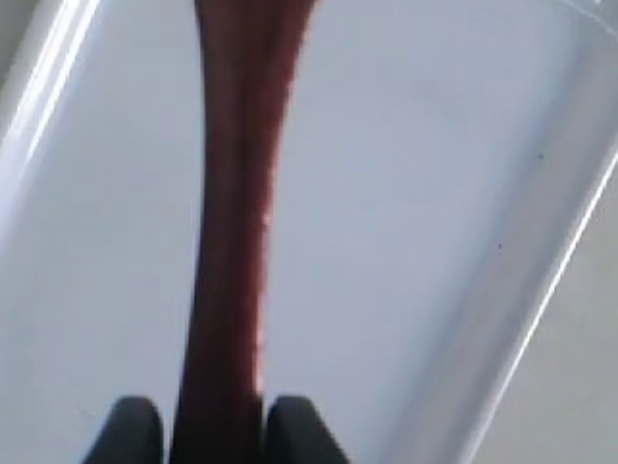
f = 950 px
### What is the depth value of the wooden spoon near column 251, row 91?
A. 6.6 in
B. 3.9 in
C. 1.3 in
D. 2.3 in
B

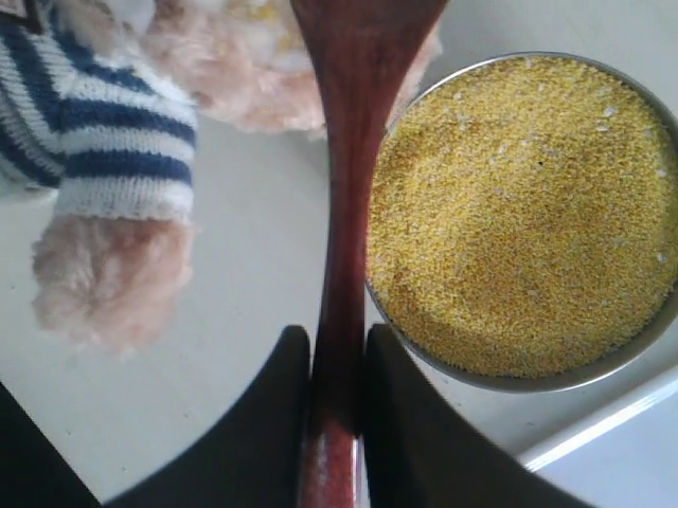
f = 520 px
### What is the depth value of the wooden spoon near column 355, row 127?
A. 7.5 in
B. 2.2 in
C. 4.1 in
C

